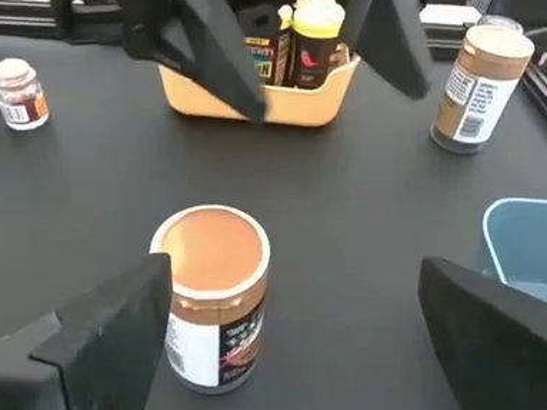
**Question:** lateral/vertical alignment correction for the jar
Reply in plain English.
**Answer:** Approximately 31 mm left and 60 mm down.

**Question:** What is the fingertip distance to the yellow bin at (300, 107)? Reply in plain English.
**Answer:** I estimate 364 mm.

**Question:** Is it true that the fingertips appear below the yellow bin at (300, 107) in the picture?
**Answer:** Yes.

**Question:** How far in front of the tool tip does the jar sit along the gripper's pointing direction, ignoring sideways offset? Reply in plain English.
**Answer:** It's 85 mm.

